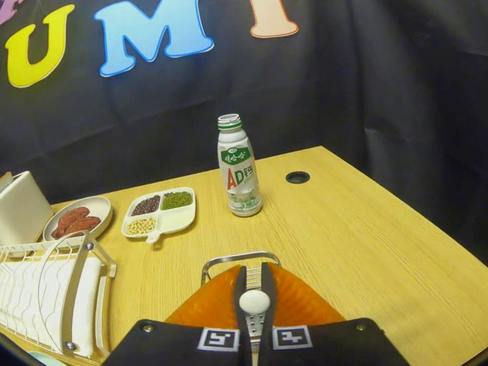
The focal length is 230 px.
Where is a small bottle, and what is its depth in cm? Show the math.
Location: (233, 147)
Edge pixels: (220, 168), (253, 162)
Size in pixels = √((253 - 220)² + (168 - 162)²) = 34 px
Real size ≈ 5.2 cm
Depth = focal length · real size / size in pixels = 230 · 5.2 / 34 = 35.2 cm
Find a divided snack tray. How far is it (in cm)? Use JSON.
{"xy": [173, 220], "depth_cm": 39.5}
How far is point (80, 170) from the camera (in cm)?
61.1
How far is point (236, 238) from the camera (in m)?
0.35
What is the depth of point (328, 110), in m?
0.78
